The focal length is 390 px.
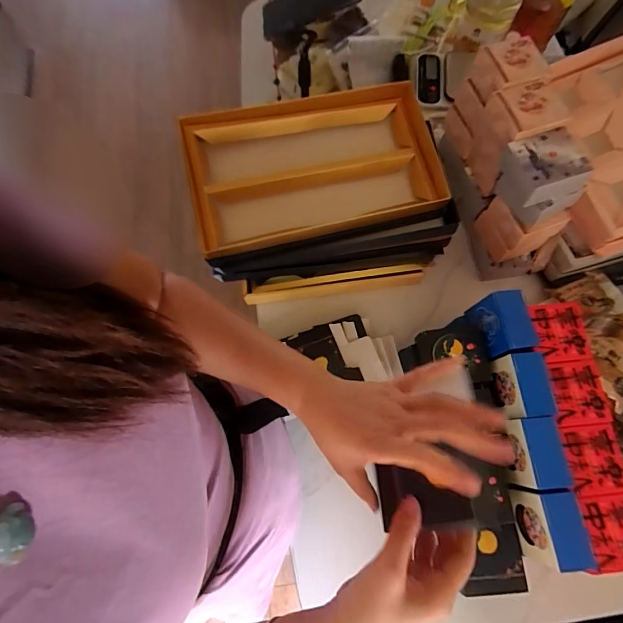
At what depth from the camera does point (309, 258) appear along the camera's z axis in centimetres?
65.9

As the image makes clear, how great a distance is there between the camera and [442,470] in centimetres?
27.7

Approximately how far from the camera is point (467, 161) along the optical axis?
70.6 centimetres

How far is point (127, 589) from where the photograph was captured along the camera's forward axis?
9.03 inches

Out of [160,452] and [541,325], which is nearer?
[160,452]

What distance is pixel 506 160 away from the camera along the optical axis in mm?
582

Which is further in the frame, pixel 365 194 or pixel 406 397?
pixel 365 194

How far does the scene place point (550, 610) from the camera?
0.59m

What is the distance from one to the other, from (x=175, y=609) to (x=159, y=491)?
75 millimetres

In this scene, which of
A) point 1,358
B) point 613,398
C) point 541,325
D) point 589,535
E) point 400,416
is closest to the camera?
point 1,358

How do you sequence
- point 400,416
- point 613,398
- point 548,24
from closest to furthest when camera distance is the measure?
1. point 400,416
2. point 613,398
3. point 548,24

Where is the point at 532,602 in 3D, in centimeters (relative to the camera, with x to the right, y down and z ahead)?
(33.4, 43.8, 58.9)

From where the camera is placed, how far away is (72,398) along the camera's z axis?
0.720ft

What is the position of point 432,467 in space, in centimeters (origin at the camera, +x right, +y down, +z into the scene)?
(8.7, 11.3, 28.1)

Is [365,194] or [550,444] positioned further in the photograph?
[365,194]

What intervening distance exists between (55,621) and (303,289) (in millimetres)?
560

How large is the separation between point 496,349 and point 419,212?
23.3 cm

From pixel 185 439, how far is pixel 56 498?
9.2 centimetres

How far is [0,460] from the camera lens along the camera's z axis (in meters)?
0.19

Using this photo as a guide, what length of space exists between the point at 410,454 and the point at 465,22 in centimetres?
91.6

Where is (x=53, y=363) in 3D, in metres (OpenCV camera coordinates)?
(-0.136, 0.027, 0.206)

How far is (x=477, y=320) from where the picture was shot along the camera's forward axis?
59.9cm

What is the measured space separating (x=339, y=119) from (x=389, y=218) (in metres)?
0.21
